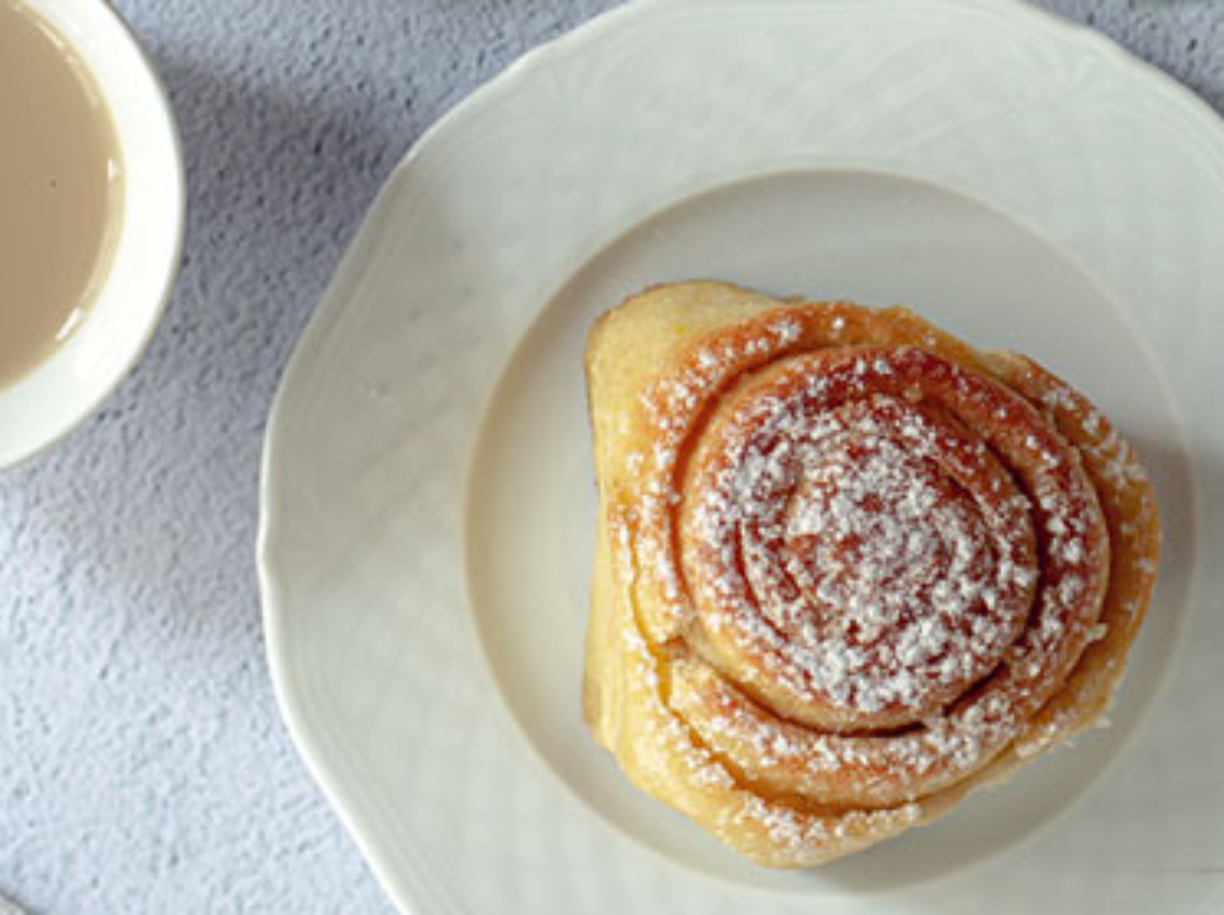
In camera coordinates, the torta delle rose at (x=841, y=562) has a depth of 65 centimetres.
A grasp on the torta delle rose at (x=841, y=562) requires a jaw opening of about 8 centimetres.
